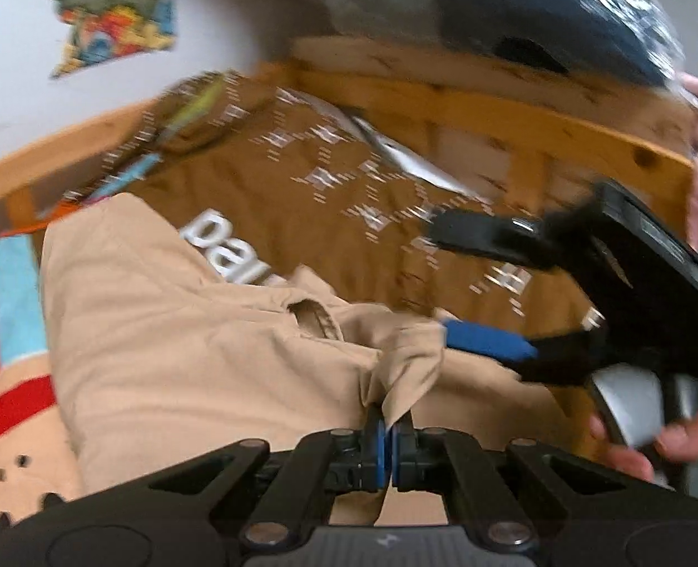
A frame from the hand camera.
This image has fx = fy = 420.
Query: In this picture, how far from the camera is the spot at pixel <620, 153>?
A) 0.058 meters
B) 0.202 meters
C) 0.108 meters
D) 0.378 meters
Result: D
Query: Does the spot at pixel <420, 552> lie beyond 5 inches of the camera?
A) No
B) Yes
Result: A
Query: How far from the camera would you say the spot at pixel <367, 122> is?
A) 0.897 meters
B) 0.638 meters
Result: B
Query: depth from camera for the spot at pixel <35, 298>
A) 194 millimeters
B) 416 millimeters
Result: B
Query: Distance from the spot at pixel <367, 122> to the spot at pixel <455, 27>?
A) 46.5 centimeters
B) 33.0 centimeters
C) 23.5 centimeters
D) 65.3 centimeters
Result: C
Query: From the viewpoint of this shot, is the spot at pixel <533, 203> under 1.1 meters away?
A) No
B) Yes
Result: B
